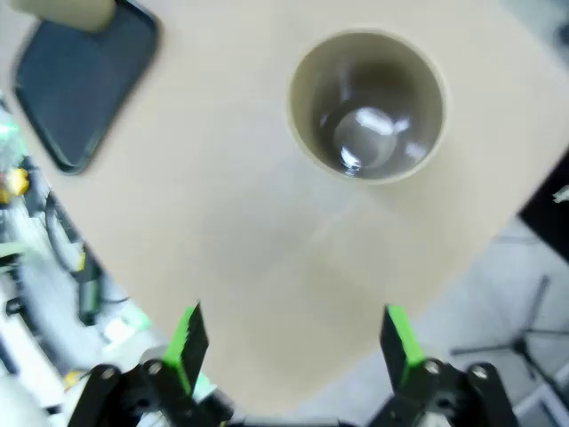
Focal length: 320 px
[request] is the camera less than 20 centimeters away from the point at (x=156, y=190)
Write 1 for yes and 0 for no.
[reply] 0
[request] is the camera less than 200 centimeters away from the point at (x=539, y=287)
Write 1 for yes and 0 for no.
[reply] 1
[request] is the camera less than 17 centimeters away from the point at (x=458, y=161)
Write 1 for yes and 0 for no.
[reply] 0
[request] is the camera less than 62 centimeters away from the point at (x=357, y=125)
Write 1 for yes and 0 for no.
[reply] 1
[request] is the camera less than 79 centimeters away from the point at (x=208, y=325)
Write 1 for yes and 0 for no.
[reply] 1
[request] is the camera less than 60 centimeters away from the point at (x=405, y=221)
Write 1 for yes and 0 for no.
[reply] 1
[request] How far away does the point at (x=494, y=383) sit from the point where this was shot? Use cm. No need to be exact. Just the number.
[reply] 8
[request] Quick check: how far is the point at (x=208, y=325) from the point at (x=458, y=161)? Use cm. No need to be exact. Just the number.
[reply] 34
